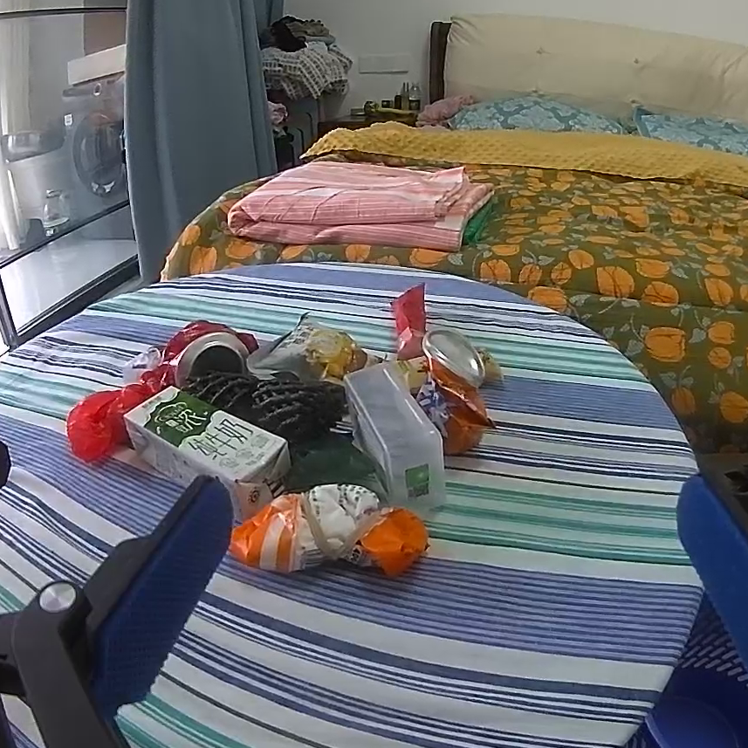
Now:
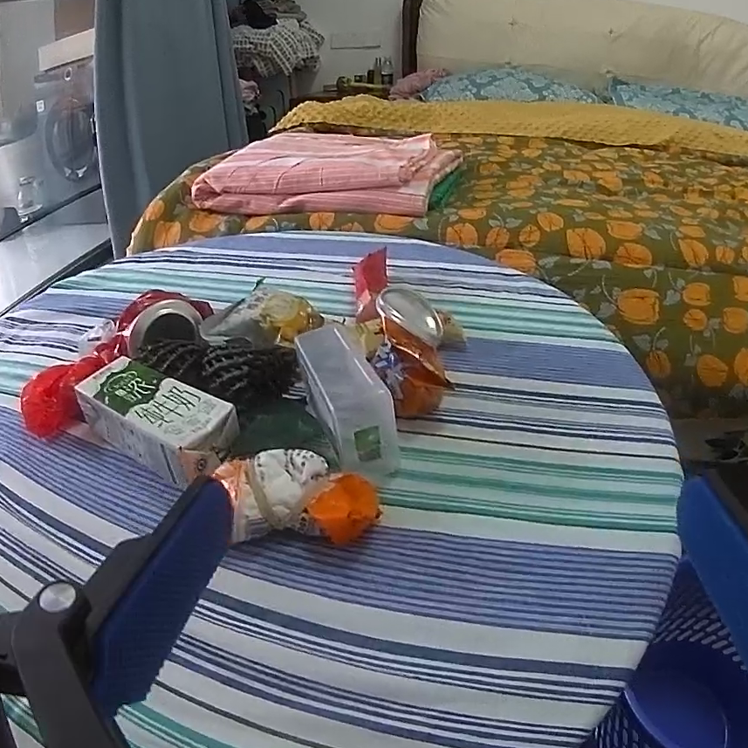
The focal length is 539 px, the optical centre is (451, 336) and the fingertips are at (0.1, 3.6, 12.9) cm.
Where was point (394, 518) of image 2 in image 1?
[441, 551]
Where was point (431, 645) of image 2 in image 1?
[478, 669]
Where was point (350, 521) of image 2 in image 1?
[402, 554]
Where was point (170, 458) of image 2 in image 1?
[227, 490]
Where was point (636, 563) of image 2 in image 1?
[665, 594]
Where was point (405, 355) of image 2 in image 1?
[450, 395]
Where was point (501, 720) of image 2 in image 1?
[541, 737]
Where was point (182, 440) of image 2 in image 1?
[238, 473]
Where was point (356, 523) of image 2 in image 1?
[407, 555]
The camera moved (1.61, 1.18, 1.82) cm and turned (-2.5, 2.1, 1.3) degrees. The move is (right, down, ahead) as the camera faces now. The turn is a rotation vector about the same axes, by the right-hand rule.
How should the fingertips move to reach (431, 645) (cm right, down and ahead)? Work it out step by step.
Same point in image 1: (478, 669)
Lens distortion: too large to triangulate
Estimated depth ≈ 20.7 cm
Right of the camera ≈ -0.9 cm
Down from the camera ≈ 13.5 cm
From the fingertips = (right, down, depth) - fingertips = (-0.9, 13.5, 20.7) - (0.1, 3.6, 12.9) = (-1.0, 9.9, 7.8) cm
Is that point where the fingertips would close? no
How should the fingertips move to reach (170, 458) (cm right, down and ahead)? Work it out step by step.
Same point in image 1: (227, 490)
Lens distortion: too large to triangulate
Estimated depth ≈ 26.5 cm
Right of the camera ≈ -15.6 cm
Down from the camera ≈ 6.8 cm
From the fingertips = (right, down, depth) - fingertips = (-15.6, 6.8, 26.5) - (0.1, 3.6, 12.9) = (-15.7, 3.2, 13.6) cm
Is that point where the fingertips would close? no
